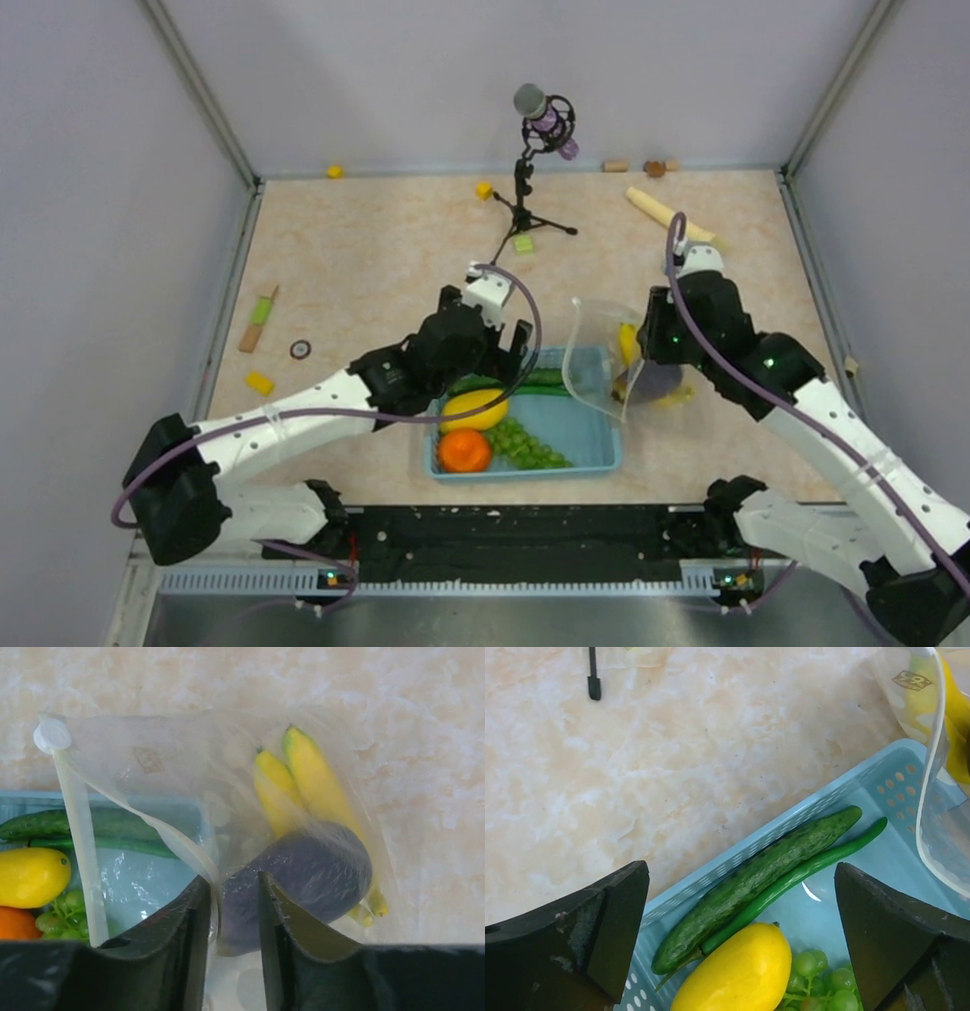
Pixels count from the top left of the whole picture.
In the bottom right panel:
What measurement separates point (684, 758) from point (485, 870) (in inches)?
8.31

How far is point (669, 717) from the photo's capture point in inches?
13.20

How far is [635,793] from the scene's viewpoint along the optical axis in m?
0.320

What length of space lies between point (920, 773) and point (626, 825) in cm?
25.6

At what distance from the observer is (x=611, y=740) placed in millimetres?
331

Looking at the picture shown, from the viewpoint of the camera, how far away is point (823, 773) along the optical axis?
0.324 metres

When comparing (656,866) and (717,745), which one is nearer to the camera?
(656,866)

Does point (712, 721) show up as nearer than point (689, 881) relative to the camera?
No

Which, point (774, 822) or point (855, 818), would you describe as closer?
point (774, 822)

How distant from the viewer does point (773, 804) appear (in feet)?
1.042

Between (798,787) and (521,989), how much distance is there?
28.7 centimetres

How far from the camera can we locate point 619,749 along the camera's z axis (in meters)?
0.329

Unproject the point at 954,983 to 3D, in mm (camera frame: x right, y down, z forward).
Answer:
(45, 31, 63)

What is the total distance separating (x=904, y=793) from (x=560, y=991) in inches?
10.94

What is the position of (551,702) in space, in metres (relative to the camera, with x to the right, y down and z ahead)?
(-0.180, -0.129, 0.339)

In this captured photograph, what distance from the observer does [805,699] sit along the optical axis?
34.0 cm

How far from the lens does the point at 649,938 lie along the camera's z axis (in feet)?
0.950

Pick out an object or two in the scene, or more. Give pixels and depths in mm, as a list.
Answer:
- light blue plastic basket (897, 787): 272 mm
